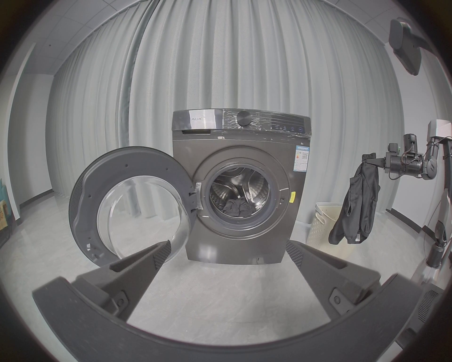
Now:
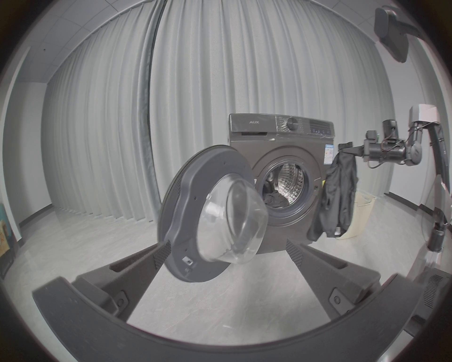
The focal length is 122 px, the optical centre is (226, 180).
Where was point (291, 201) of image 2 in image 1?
[255, 211]
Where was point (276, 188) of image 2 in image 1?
[246, 194]
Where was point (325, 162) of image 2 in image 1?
[296, 168]
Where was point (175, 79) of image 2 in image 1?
[153, 78]
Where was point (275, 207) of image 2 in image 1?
[233, 216]
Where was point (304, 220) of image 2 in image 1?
[265, 235]
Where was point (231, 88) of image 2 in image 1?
[207, 84]
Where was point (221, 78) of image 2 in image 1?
[197, 74]
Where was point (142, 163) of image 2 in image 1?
hidden
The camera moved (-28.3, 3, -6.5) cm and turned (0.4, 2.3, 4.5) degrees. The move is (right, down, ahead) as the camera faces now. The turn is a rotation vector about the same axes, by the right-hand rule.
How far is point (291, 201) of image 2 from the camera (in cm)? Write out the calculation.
Match in image 1: (255, 211)
Lens distortion: too large to triangulate
Depth ≈ 73.2 cm
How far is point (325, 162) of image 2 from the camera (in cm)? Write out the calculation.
Match in image 1: (296, 168)
Lens distortion: too large to triangulate
Depth ≈ 57.2 cm
